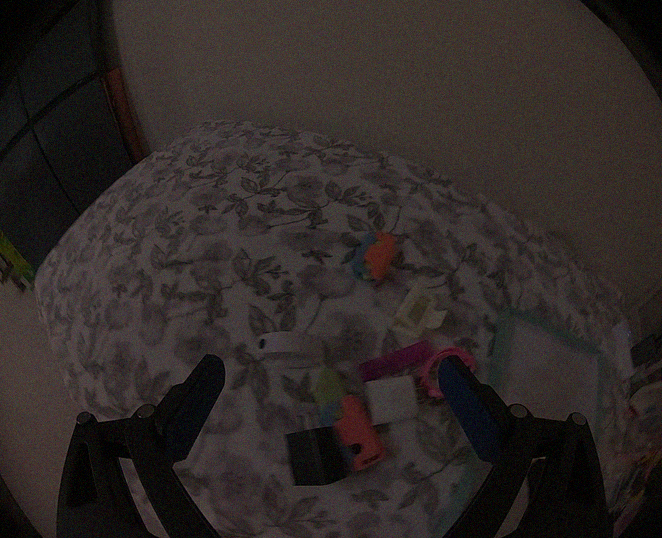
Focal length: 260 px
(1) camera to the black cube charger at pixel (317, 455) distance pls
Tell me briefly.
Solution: 16.9cm from the camera.
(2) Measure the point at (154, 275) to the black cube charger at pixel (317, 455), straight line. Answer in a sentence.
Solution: It comes to 31.3cm.
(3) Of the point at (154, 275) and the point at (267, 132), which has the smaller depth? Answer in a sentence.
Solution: The point at (154, 275) is closer.
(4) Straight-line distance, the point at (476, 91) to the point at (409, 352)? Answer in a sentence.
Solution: That's roughly 45.2cm.
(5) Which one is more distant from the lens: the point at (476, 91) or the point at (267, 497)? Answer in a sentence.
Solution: I think the point at (476, 91).
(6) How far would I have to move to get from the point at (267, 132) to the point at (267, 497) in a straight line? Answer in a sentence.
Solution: It comes to 67.4cm.
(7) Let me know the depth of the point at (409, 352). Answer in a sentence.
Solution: It's about 24.9cm away.
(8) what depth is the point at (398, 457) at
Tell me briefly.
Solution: Close to 19.9cm.
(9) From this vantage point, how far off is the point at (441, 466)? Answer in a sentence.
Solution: I'd estimate 19.0cm.
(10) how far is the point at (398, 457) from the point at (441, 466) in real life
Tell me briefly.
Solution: About 5.0cm apart.
